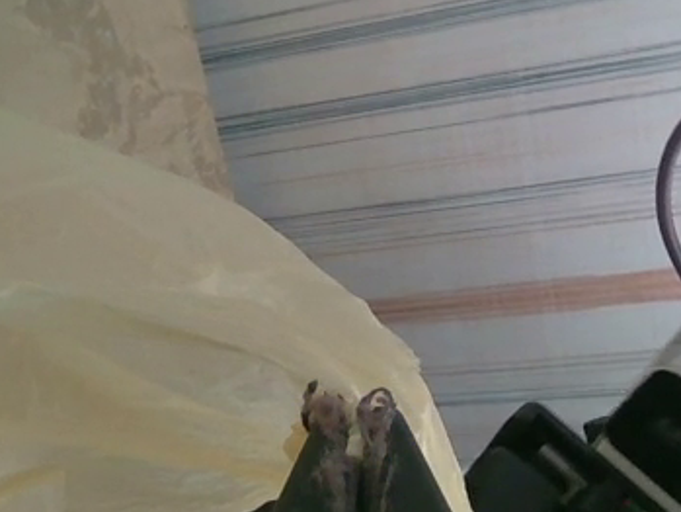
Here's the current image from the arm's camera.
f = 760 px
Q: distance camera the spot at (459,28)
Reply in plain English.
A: Its depth is about 708 mm.
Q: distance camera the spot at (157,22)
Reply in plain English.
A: Its depth is about 635 mm.
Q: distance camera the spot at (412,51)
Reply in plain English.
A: Its depth is about 725 mm.
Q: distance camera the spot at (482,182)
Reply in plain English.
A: Its depth is about 760 mm.
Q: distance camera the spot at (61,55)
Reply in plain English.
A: Its depth is about 506 mm.
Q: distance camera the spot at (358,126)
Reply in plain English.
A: Its depth is about 765 mm.
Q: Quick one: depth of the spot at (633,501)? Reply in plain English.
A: Close to 214 mm.
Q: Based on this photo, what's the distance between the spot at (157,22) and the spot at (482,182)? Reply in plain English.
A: Around 348 mm.
